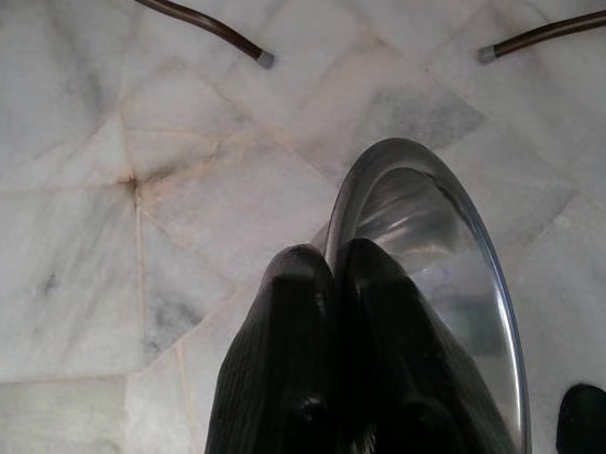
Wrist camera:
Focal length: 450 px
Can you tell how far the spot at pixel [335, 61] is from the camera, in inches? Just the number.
30.7
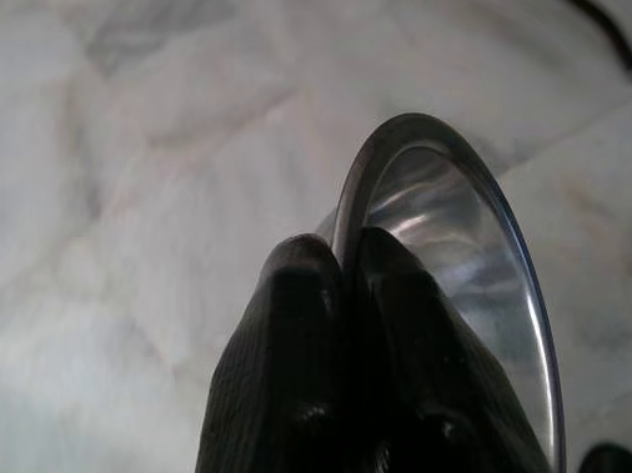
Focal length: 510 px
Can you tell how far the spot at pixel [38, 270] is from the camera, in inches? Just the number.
30.0
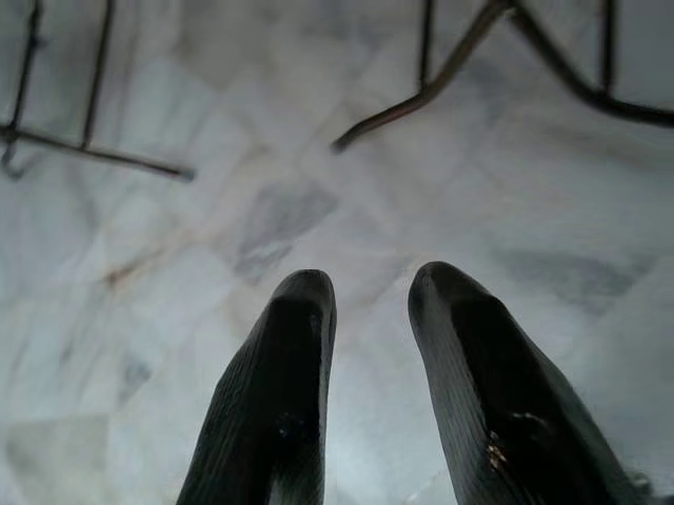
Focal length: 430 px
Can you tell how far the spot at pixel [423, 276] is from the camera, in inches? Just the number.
3.9
